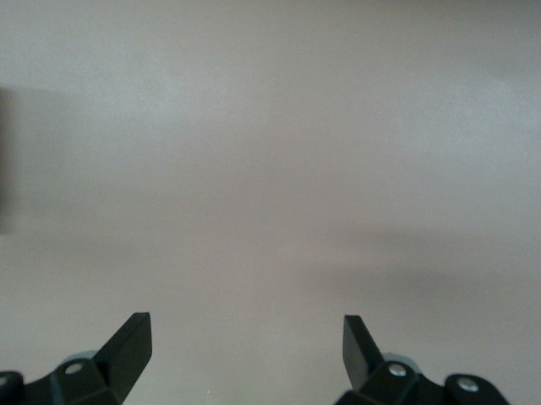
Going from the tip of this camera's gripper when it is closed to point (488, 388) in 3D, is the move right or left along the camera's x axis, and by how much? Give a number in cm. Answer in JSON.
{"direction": "right", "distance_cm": 7.3}

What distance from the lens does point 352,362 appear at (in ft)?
0.433

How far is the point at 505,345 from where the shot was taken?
1.945ft

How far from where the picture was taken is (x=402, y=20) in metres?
0.500

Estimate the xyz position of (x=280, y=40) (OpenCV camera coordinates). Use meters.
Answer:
(0.012, -0.257, 0.509)

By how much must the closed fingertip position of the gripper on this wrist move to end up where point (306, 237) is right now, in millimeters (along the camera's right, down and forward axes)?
(69, -2, 401)

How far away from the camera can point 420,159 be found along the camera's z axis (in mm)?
538

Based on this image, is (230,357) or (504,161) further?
(230,357)

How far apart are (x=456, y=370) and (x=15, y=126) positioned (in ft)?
2.927

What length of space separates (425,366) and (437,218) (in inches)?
11.18

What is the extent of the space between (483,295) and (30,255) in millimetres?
813

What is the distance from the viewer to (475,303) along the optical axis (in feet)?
1.902

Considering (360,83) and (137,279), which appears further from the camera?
(137,279)

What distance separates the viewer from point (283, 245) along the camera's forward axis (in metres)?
0.568

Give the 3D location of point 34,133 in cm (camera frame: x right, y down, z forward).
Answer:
(-40.0, -11.8, 54.3)

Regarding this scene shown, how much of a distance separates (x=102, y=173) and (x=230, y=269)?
0.897ft

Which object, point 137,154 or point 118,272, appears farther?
point 118,272

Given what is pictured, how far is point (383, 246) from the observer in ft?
1.854

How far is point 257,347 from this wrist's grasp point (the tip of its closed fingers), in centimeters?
48.7

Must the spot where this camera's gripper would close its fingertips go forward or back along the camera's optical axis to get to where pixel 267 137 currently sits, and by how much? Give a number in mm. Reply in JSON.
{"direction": "forward", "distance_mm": 372}

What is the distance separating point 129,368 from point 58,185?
53.9cm

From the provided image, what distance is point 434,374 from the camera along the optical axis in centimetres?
60.6

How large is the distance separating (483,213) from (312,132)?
32.4cm

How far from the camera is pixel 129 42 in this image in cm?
51.4

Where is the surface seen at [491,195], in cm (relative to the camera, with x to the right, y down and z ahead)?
(36.8, -1.4, 54.6)
